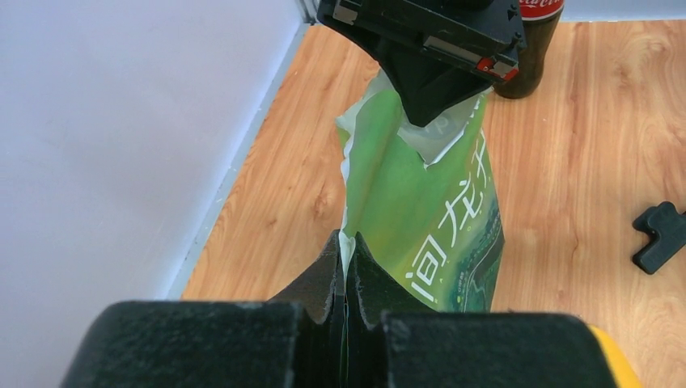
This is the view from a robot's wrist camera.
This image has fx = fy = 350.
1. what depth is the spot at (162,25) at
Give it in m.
about 0.42m
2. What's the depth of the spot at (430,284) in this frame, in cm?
about 21cm
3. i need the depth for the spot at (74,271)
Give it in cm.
about 37cm
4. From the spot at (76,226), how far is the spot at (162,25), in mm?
about 254mm
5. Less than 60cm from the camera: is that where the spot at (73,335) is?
yes
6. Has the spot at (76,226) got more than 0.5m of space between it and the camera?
no
